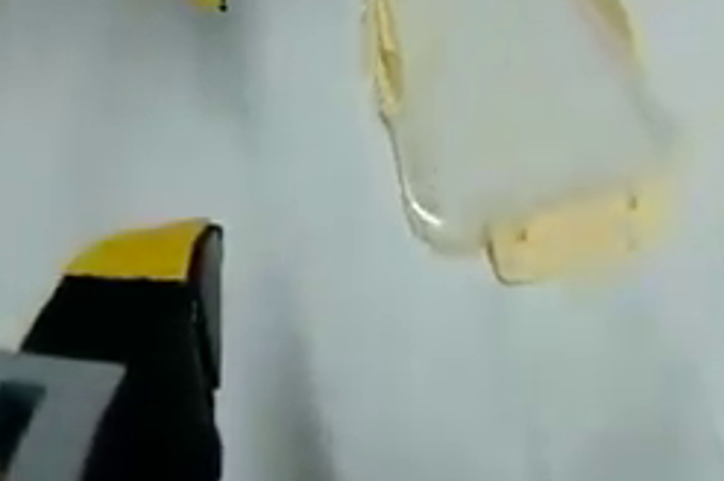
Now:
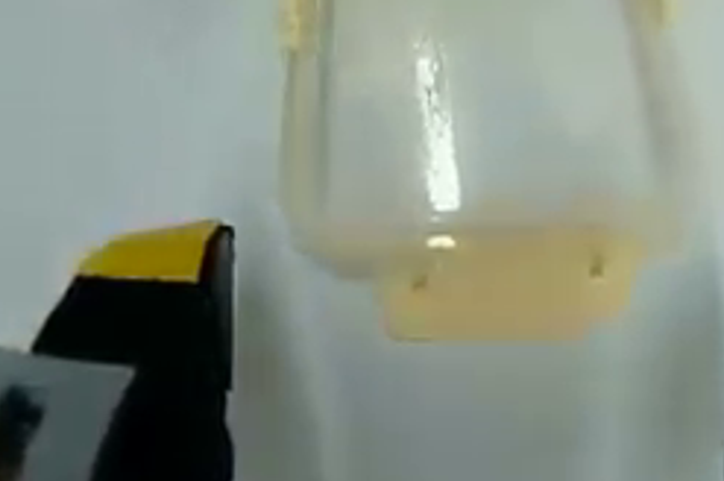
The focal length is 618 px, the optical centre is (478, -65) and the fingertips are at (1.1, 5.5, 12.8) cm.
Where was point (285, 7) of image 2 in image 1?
[376, 85]
